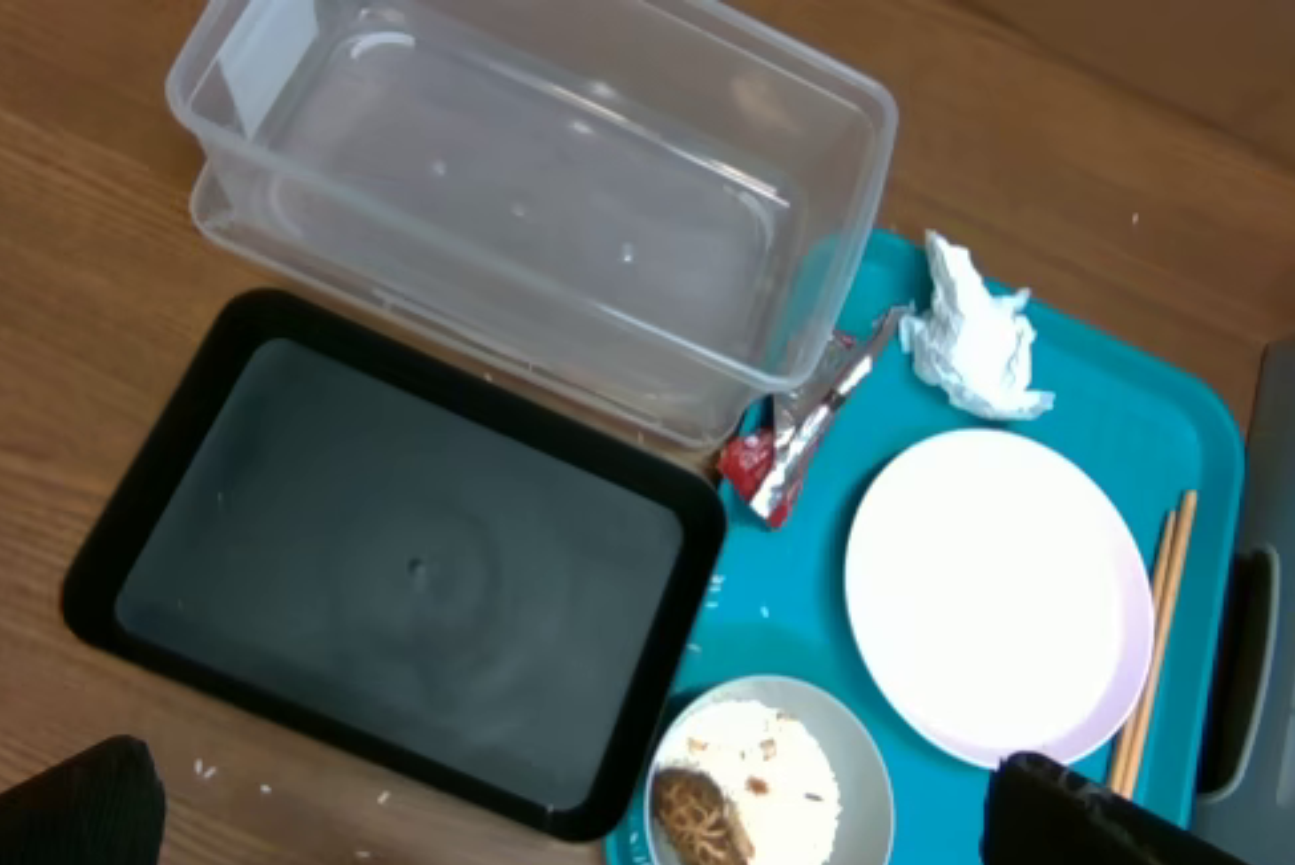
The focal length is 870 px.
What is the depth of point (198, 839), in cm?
38.7
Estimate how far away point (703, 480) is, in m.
0.453
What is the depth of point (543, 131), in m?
0.504
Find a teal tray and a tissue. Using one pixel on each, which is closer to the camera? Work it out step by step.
Teal tray: at (1139, 424), depth ~ 53.7 cm
Tissue: at (966, 342), depth ~ 48.6 cm
Compare the depths: 48.6 < 53.7
Closer: tissue
